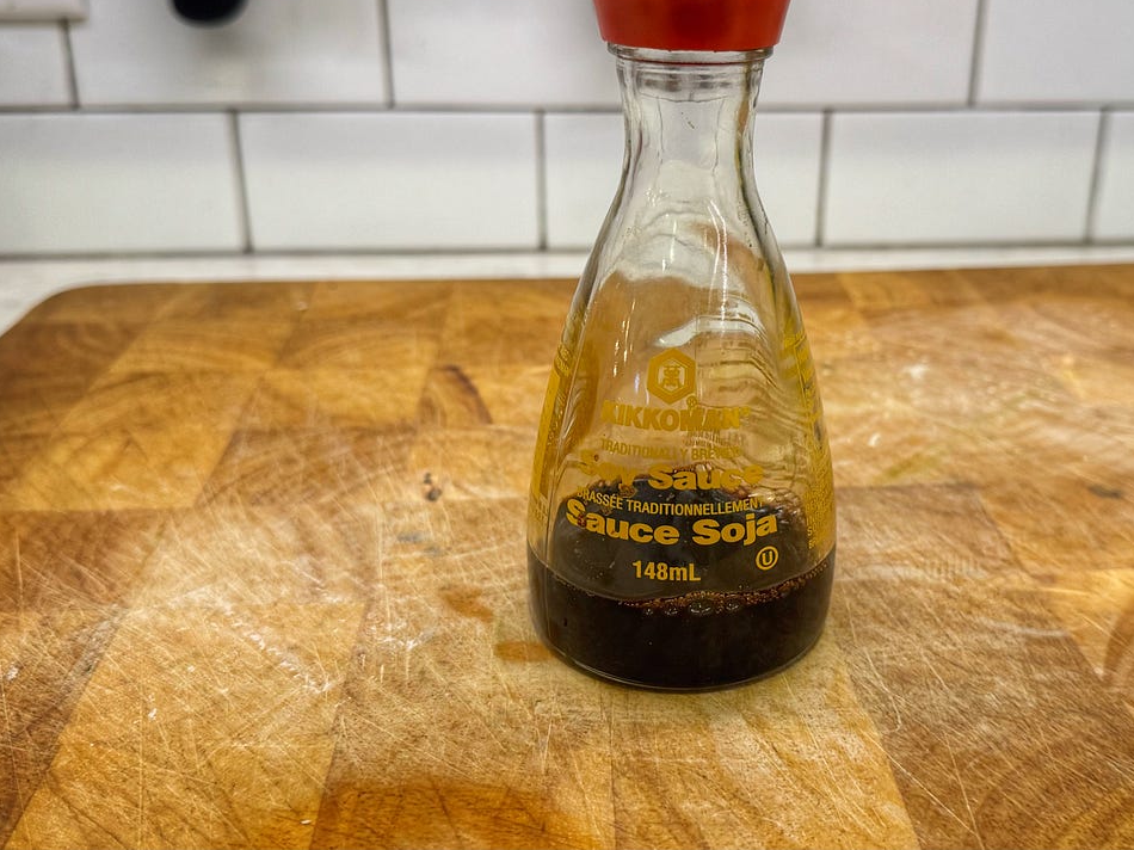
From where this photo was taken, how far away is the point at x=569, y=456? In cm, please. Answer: 33.9 cm
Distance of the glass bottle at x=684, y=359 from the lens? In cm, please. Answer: 32.9 cm
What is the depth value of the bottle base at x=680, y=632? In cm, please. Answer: 32.8 cm
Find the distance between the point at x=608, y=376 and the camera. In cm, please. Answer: 33.7 cm
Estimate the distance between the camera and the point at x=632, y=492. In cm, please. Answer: 32.7 cm
